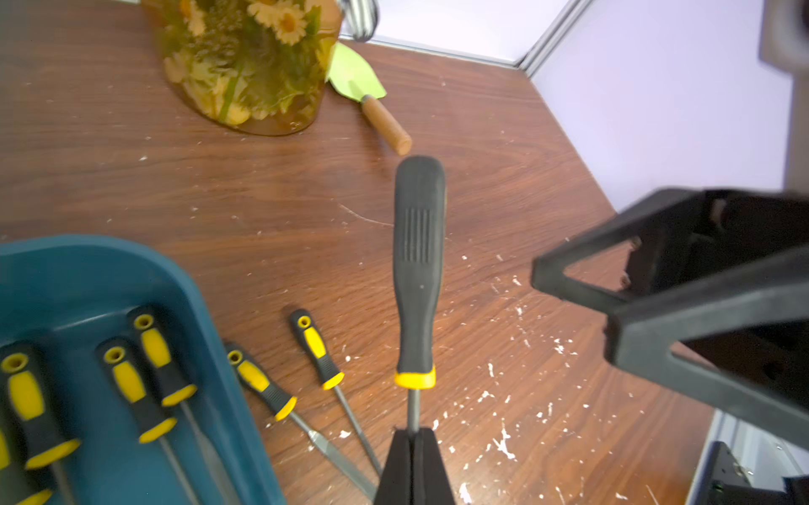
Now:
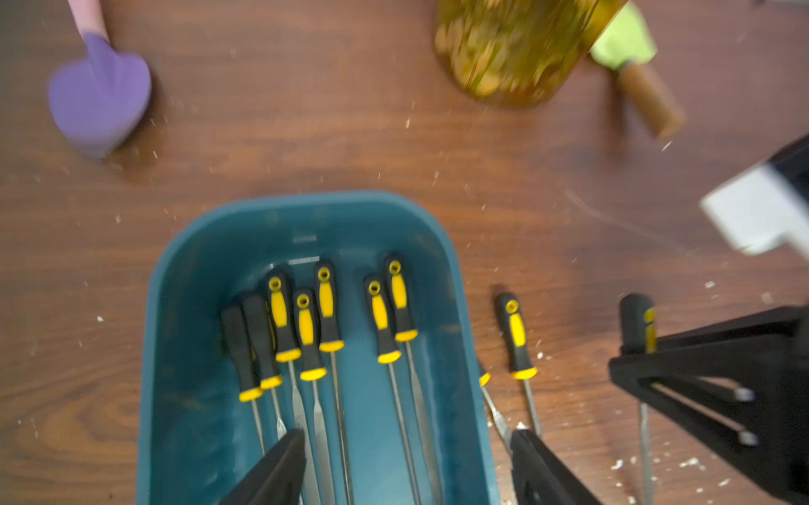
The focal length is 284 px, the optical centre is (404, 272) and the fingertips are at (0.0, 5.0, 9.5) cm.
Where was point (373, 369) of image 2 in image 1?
[137, 453]
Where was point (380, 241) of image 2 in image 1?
[117, 294]
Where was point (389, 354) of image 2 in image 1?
[157, 427]
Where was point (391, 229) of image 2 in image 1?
[123, 279]
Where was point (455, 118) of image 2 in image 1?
[207, 149]
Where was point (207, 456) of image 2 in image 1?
out of view
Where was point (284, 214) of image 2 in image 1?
out of view
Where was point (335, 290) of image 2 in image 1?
[46, 376]
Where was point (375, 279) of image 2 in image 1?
[114, 344]
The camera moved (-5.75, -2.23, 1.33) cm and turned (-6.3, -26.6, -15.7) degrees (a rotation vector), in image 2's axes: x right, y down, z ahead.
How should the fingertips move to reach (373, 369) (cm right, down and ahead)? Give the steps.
Same point in image 1: (137, 453)
Lens distortion: small
Without the rotation = (137, 453) rotated by (6.3, 26.6, 15.7) degrees = (302, 333)
Disparity in x = 302 - 373 = -71 px
Pixels from centre = 302 - 404 = -102 px
Depth = (focal length * move right - pixels from centre * move ahead) / disparity = (284 * (-5.75) - (-102) * 1.33) / (-71) = (-1633 - (-135.66)) / (-71) = -1497.34 / (-71) = 21.1 cm
Right of the camera: about -2.3 cm
Down from the camera: about 6.6 cm
Offset = (right, down, depth) - fingertips = (-2.3, 6.6, 21.1) - (0.0, 5.0, 9.5) = (-2.3, 1.6, 11.6) cm
Between the fingers? no
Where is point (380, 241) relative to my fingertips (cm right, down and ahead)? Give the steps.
Same point in image 1: (117, 294)
Lens distortion: small
Without the rotation = (117, 294) rotated by (6.3, 26.6, 15.7) degrees = (312, 217)
Disparity in x = 312 - 380 = -68 px
Pixels from centre = 312 - 404 = -92 px
Depth = (focal length * move right - pixels from centre * move ahead) / disparity = (284 * (-5.75) - (-92) * 1.33) / (-68) = (-1633 - (-122.36)) / (-68) = -1510.64 / (-68) = 22.2 cm
Right of the camera = (x - centre x) * depth / focal length = (380 - 404) * 22.2 / 284 = -1.9 cm
Down from the camera = (y - centre y) * depth / focal length = (241 - 272) * 22.2 / 284 = -2.4 cm
Offset = (right, down, depth) - fingertips = (-1.9, -2.4, 22.2) - (0.0, 5.0, 9.5) = (-1.9, -7.4, 12.7) cm
Between the fingers? no
